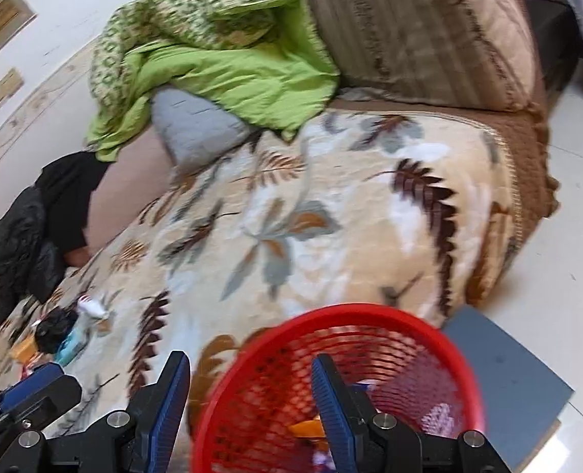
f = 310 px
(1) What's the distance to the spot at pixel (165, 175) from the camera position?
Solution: That's 84.9cm.
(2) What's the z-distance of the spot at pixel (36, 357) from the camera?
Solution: I'd estimate 43.7cm.
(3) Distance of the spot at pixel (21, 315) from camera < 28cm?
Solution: No.
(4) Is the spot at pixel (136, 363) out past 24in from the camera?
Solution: No.
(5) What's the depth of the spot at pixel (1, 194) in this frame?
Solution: I'd say 81.3cm.
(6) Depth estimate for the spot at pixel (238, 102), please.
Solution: Estimated at 69.8cm.
